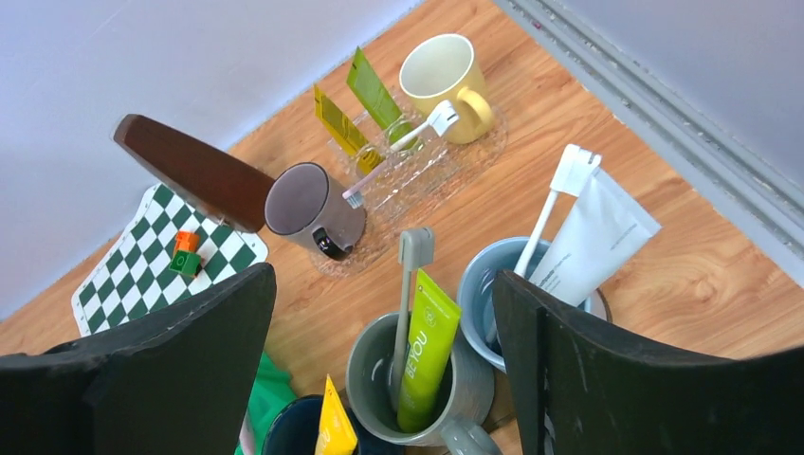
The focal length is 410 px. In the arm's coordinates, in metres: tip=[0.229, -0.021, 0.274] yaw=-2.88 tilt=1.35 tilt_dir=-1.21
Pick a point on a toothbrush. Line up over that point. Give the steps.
Toothbrush: at (442, 118)
Going straight down, the gripper lands at: (518, 362)
Error right in the image: about -0.018 m
Error up in the image: about 0.189 m
Image right, in the arm's axes = (cos(yaw), sin(yaw)) = (cos(-2.88), sin(-2.88)) = (-0.966, -0.259)
Image up, in the arm's axes = (-sin(yaw), cos(yaw)) = (0.259, -0.966)
Move = error right * image right + error up * image up = -0.018 * (-0.966, -0.259) + 0.189 * (0.259, -0.966) = (0.066, -0.178) m
Target = tip + move = (0.229, -0.021) + (0.066, -0.178) = (0.295, -0.199) m
Length of the move = sqrt(0.066^2 + (-0.178)^2) = 0.190 m
Lined up before the move (within 0.02 m)? 0.190 >= 0.02, so no
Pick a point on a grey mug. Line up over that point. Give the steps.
Grey mug: at (456, 431)
Going straight down, the gripper lands at: (518, 362)
Error right in the image: about -0.029 m
Error up in the image: about -0.054 m
Image right, in the arm's axes = (cos(yaw), sin(yaw)) = (cos(-2.88), sin(-2.88)) = (-0.966, -0.259)
Image up, in the arm's axes = (-sin(yaw), cos(yaw)) = (0.259, -0.966)
Move = error right * image right + error up * image up = -0.029 * (-0.966, -0.259) + (-0.054) * (0.259, -0.966) = (0.014, 0.060) m
Target = tip + move = (0.229, -0.021) + (0.014, 0.060) = (0.243, 0.039) m
Length of the move = sqrt(0.014^2 + 0.060^2) = 0.062 m
Lined up before the move (within 0.02 m)? 0.062 >= 0.02, so no
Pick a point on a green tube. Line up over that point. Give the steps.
Green tube: at (436, 312)
Going straight down, the gripper lands at: (518, 362)
Error right in the image: about -0.025 m
Error up in the image: about 0.016 m
Image right, in the arm's axes = (cos(yaw), sin(yaw)) = (cos(-2.88), sin(-2.88)) = (-0.966, -0.259)
Image up, in the arm's axes = (-sin(yaw), cos(yaw)) = (0.259, -0.966)
Move = error right * image right + error up * image up = -0.025 * (-0.966, -0.259) + 0.016 * (0.259, -0.966) = (0.028, -0.009) m
Target = tip + move = (0.229, -0.021) + (0.028, -0.009) = (0.257, -0.030) m
Length of the move = sqrt(0.028^2 + (-0.009)^2) = 0.029 m
Lined up before the move (within 0.02 m)? 0.029 >= 0.02, so no
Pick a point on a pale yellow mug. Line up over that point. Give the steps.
Pale yellow mug: at (439, 73)
Going straight down, the gripper lands at: (518, 362)
Error right in the image: about -0.033 m
Error up in the image: about 0.297 m
Image right, in the arm's axes = (cos(yaw), sin(yaw)) = (cos(-2.88), sin(-2.88)) = (-0.966, -0.259)
Image up, in the arm's axes = (-sin(yaw), cos(yaw)) = (0.259, -0.966)
Move = error right * image right + error up * image up = -0.033 * (-0.966, -0.259) + 0.297 * (0.259, -0.966) = (0.109, -0.278) m
Target = tip + move = (0.229, -0.021) + (0.109, -0.278) = (0.338, -0.299) m
Length of the move = sqrt(0.109^2 + (-0.278)^2) = 0.299 m
Lined up before the move (within 0.02 m)? 0.299 >= 0.02, so no
